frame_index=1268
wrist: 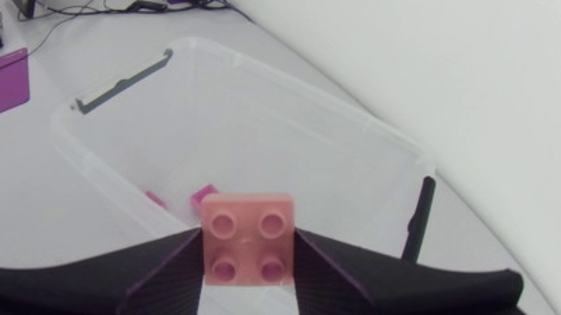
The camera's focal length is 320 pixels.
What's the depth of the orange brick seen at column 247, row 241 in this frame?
10.1 cm
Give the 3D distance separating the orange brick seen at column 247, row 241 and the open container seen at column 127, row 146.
26.1 cm
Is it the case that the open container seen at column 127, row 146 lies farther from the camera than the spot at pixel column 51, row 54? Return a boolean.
false
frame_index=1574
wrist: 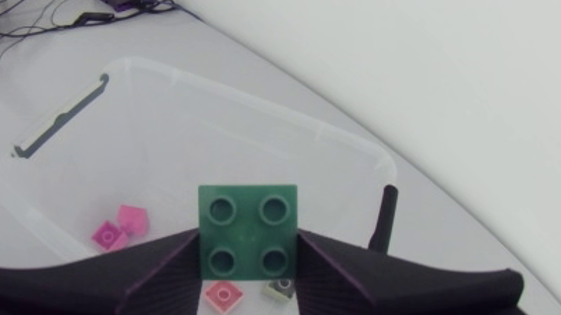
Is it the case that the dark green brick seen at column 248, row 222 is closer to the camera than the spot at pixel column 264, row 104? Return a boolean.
true
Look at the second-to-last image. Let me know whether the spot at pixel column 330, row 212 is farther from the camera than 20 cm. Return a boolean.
true
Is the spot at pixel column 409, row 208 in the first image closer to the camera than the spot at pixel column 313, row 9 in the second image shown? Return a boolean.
true
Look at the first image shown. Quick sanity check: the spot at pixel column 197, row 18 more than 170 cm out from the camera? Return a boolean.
false
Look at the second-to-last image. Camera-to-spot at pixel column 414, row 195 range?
23.4 cm
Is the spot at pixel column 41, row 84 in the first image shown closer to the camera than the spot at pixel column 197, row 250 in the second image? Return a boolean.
false
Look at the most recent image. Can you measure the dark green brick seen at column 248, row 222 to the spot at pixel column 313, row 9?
50.8 cm
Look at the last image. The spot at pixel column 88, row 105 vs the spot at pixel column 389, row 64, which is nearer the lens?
the spot at pixel column 88, row 105
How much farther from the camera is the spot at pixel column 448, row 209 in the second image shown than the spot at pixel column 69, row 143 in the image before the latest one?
26.8 cm
